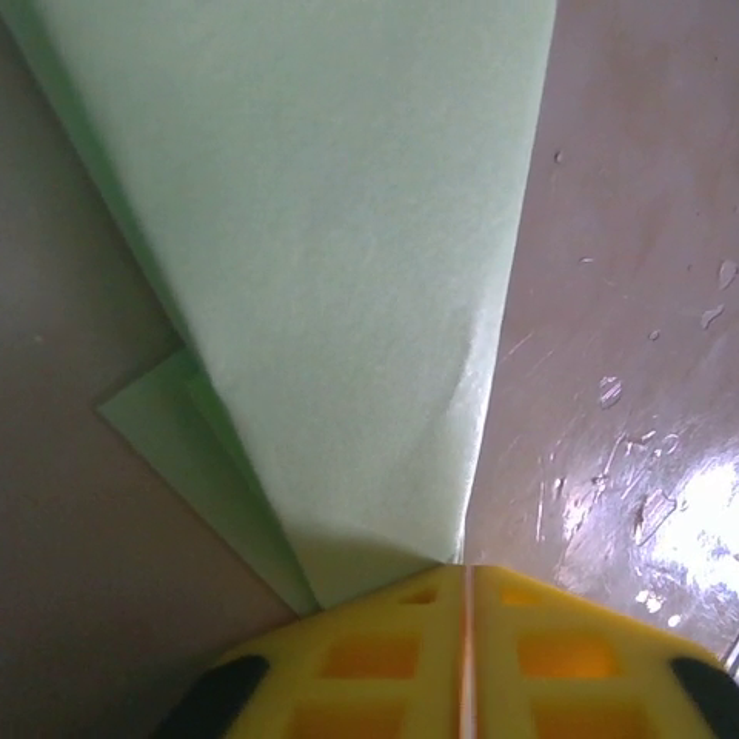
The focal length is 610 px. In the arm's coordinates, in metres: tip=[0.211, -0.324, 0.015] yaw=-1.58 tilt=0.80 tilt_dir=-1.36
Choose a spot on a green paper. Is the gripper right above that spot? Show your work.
Green paper: at (157, 416)
Where the gripper would land: (455, 588)
Error right in the image ≈ -0.039 m
Error up in the image ≈ 0.040 m
Image right, in the arm's axes = (cos(yaw), sin(yaw)) = (cos(-1.58), sin(-1.58)) = (-0.009, -1.000)
Image up, in the arm's axes = (-sin(yaw), cos(yaw)) = (1.000, -0.009)
Move = error right × image right + error up × image up = -0.039 × (-0.009, -1.000) + 0.040 × (1.000, -0.009) = (0.040, 0.039) m
New position = tip + move = (0.211, -0.324) + (0.040, 0.039) = (0.251, -0.285) m
Distance to move = √(0.040² + 0.039²) = 0.056 m
Lined up (within 0.02 m)? 0.056 ≥ 0.02, so no
